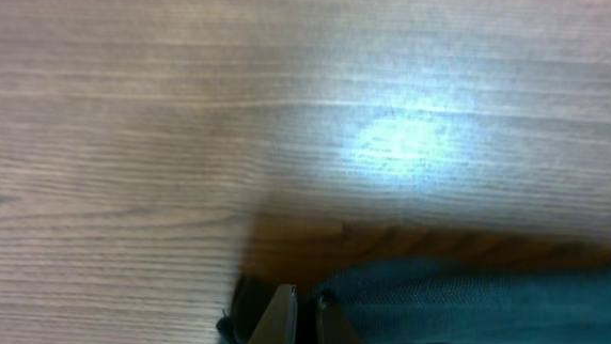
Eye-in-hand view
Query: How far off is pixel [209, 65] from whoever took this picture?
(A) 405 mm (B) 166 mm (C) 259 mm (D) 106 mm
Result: C
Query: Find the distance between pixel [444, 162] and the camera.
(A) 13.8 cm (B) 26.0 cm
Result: B
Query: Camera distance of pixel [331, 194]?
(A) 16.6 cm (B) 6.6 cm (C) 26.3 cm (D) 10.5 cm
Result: C
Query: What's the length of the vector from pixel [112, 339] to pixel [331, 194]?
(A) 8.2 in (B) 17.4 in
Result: A
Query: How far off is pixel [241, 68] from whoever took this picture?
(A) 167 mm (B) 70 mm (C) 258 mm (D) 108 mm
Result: C
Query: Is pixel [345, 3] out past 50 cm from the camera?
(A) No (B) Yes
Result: A
